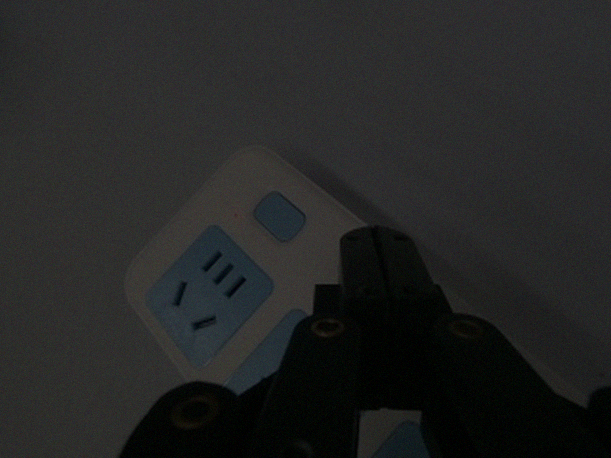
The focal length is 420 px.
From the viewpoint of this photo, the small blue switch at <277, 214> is 0.133 m away.
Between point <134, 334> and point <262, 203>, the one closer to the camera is point <262, 203>.
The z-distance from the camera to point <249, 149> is 0.147 m.
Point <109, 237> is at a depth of 0.192 m.
